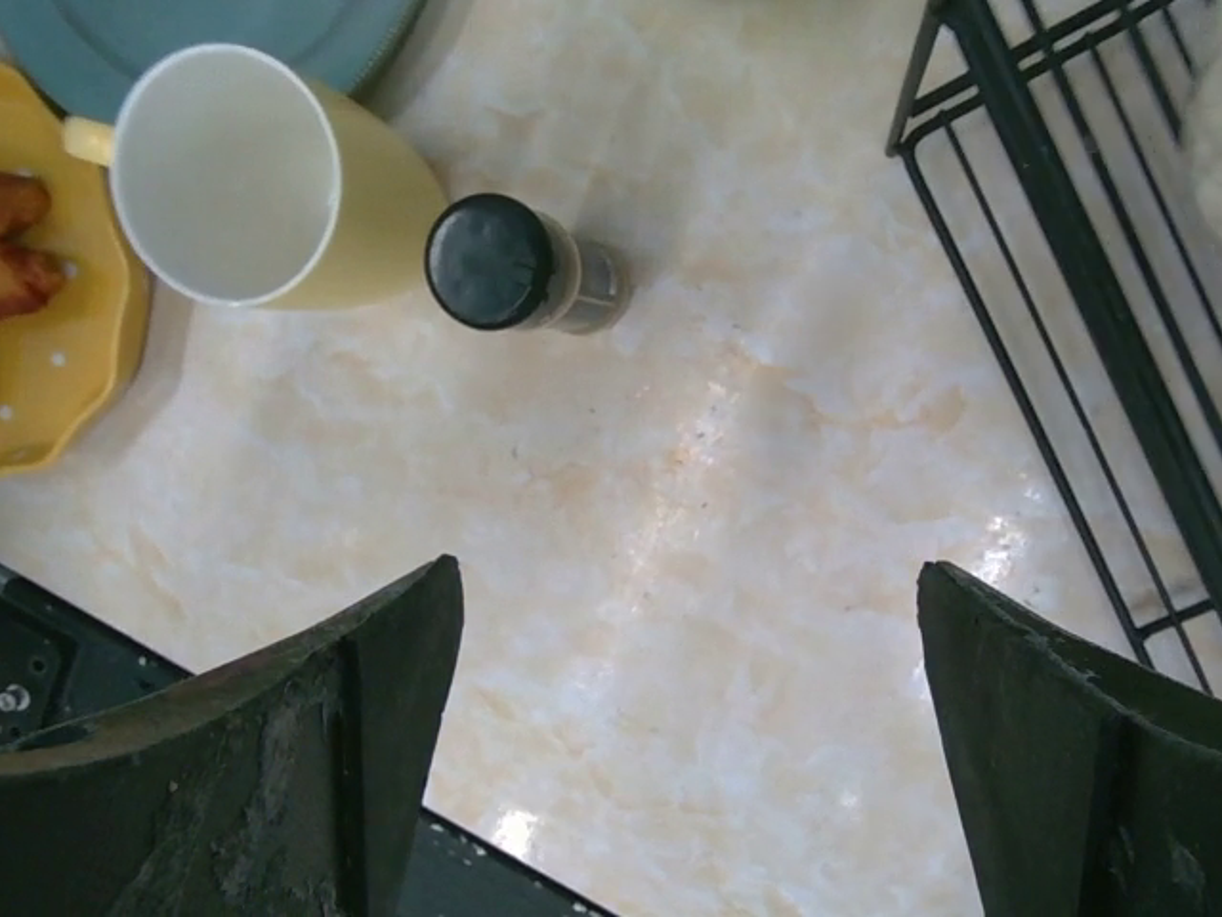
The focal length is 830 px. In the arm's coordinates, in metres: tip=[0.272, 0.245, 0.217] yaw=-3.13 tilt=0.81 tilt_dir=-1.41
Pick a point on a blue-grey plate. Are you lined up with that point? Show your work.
Blue-grey plate: pixel (83, 42)
Going straight down, the gripper lands at: (770, 477)
Offset right in the picture ≈ -0.297 m
Offset up in the picture ≈ 0.186 m
Picture right, in the arm's axes = (cos(yaw), sin(yaw)) = (cos(-3.13), sin(-3.13)) = (-1.000, -0.012)
Picture up, in the arm's axes = (-sin(yaw), cos(yaw)) = (0.012, -1.000)
Move = offset right * picture right + offset up * picture up = -0.297 * (-1.000, -0.012) + 0.186 * (0.012, -1.000) = (0.299, -0.182) m
Goal = tip + move = (0.272, 0.245) + (0.299, -0.182) = (0.571, 0.063) m
Length of the move = sqrt(0.299^2 + (-0.182)^2) = 0.350 m
Lined up (within 0.02 m)? 0.350 >= 0.02, so no
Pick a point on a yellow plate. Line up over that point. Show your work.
Yellow plate: pixel (65, 352)
Going straight down, the gripper lands at: (770, 477)
Offset right in the picture ≈ -0.327 m
Offset up in the picture ≈ 0.054 m
Picture right, in the arm's axes = (cos(yaw), sin(yaw)) = (cos(-3.13), sin(-3.13)) = (-1.000, -0.012)
Picture up, in the arm's axes = (-sin(yaw), cos(yaw)) = (0.012, -1.000)
Move = offset right * picture right + offset up * picture up = -0.327 * (-1.000, -0.012) + 0.054 * (0.012, -1.000) = (0.328, -0.050) m
Goal = tip + move = (0.272, 0.245) + (0.328, -0.050) = (0.600, 0.195) m
Length of the move = sqrt(0.328^2 + (-0.050)^2) = 0.332 m
Lined up before moving (within 0.02 m)? 0.332 >= 0.02, so no
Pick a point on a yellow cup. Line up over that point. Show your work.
Yellow cup: pixel (279, 199)
Going straight down, the gripper lands at: (770, 477)
Offset right in the picture ≈ -0.189 m
Offset up in the picture ≈ 0.110 m
Picture right, in the arm's axes = (cos(yaw), sin(yaw)) = (cos(-3.13), sin(-3.13)) = (-1.000, -0.012)
Picture up, in the arm's axes = (-sin(yaw), cos(yaw)) = (0.012, -1.000)
Move = offset right * picture right + offset up * picture up = -0.189 * (-1.000, -0.012) + 0.110 * (0.012, -1.000) = (0.190, -0.108) m
Goal = tip + move = (0.272, 0.245) + (0.190, -0.108) = (0.462, 0.137) m
Length of the move = sqrt(0.190^2 + (-0.108)^2) = 0.219 m
Lined up before moving (within 0.02 m)? 0.219 >= 0.02, so no
